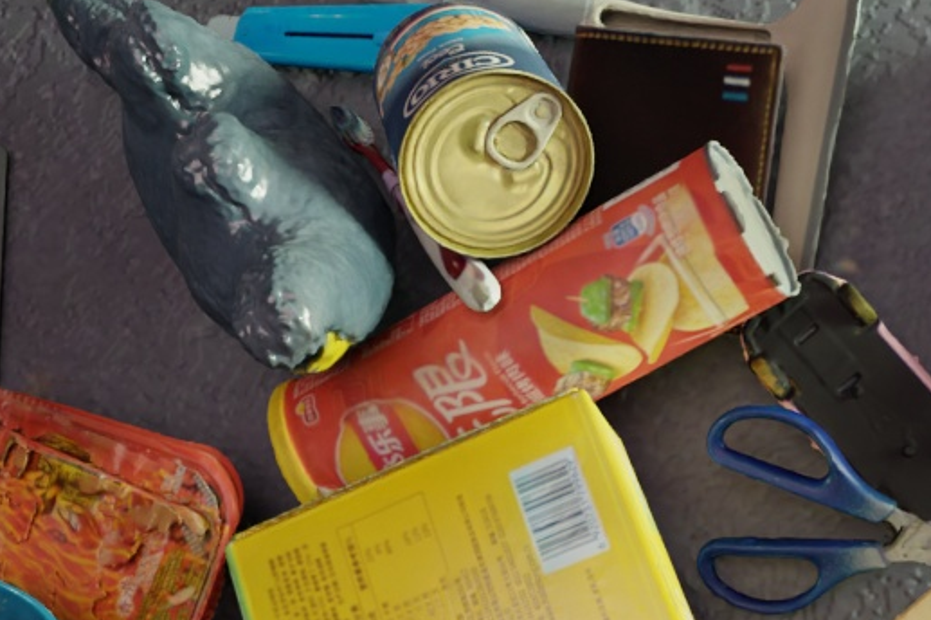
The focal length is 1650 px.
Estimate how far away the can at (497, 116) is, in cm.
67.3
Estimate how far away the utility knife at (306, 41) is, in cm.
76.6
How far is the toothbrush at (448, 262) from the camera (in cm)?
69.9
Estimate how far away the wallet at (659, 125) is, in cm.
69.8
